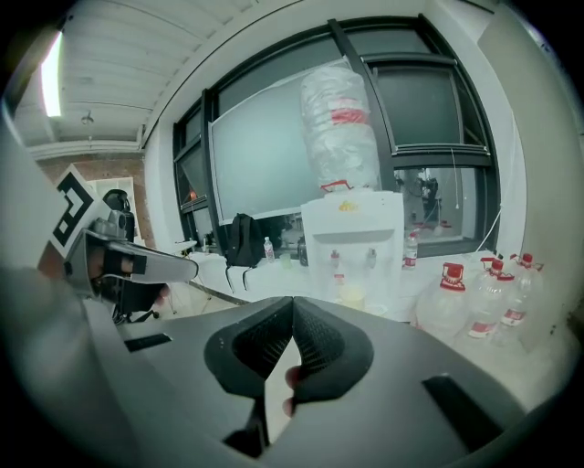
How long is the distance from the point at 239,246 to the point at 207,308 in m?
0.728

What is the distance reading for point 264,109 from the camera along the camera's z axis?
3.338ft

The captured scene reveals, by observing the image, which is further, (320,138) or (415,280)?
(415,280)

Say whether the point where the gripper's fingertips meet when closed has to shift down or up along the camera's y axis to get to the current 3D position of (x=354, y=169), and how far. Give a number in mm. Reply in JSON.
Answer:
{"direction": "up", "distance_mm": 226}

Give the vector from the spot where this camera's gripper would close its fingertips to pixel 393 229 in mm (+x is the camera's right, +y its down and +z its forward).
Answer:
(286, -50, 232)

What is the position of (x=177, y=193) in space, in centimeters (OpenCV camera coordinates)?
(-184.0, -55.8, 177.0)

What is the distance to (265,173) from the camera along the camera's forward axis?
45.90 inches

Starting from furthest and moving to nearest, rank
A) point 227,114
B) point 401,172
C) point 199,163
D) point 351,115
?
point 199,163 > point 227,114 > point 401,172 > point 351,115

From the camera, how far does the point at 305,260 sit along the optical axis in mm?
974

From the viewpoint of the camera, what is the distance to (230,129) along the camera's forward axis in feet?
3.964

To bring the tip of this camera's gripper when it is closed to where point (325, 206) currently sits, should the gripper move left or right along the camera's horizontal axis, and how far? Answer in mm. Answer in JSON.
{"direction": "right", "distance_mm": 99}

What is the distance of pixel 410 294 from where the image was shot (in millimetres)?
582

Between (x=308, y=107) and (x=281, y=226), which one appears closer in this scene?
(x=308, y=107)

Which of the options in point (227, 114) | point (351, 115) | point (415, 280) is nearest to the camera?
point (351, 115)

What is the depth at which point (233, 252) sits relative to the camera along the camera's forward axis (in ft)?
3.931

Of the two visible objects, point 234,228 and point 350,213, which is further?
point 234,228

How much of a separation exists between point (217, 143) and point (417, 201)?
78.73 inches

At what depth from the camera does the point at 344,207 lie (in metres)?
0.373

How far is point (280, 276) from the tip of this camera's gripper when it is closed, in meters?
0.840

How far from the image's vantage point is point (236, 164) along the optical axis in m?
1.268

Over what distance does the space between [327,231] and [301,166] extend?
31.47 inches

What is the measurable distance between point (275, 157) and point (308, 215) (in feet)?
2.965

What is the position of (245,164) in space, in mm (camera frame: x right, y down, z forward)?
(-464, -615, 1227)

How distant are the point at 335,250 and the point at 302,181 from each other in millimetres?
764

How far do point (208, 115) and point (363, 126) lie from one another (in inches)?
75.78

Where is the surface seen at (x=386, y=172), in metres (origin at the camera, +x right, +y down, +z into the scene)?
(0.571, -0.348, 0.726)

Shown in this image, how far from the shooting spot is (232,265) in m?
1.177
